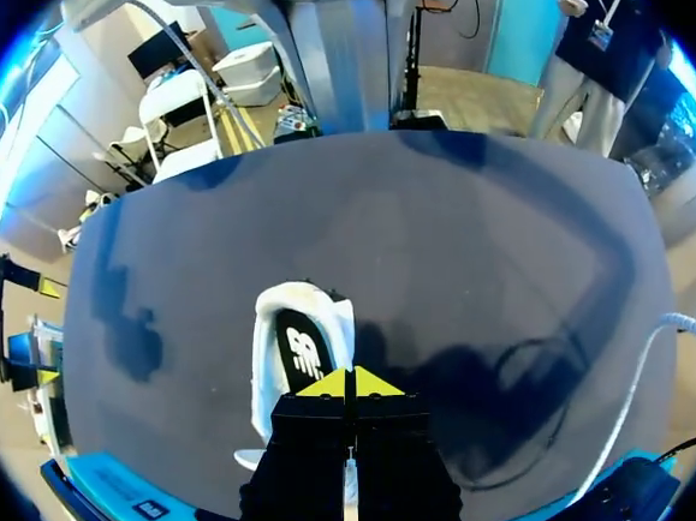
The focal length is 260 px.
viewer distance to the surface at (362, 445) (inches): 2.5
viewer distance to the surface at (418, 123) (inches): 36.4
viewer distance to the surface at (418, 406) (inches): 2.9
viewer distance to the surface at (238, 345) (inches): 11.8
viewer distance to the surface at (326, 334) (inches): 8.0
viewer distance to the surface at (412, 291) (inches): 11.6
